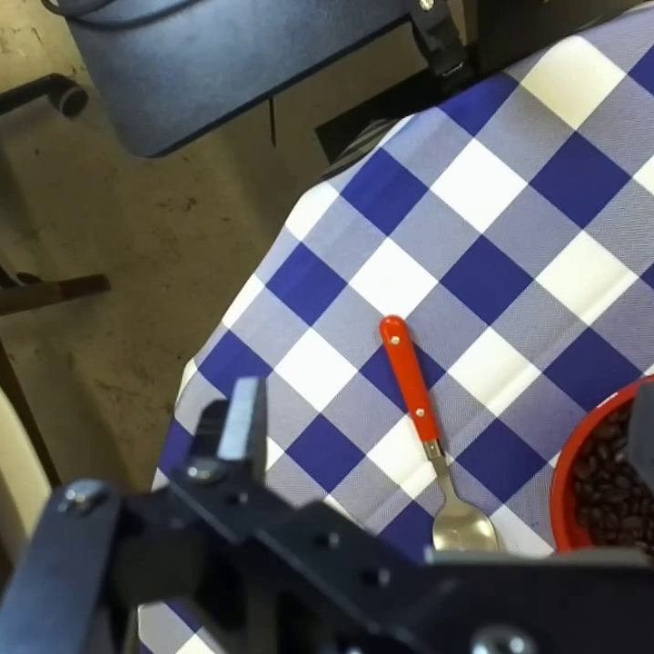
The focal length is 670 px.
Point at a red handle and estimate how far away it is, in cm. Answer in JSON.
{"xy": [395, 334], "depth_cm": 42.9}
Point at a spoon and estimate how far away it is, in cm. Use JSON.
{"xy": [463, 530], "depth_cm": 44.2}
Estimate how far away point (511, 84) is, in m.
0.401
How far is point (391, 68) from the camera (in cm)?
110.7
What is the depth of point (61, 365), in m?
1.385
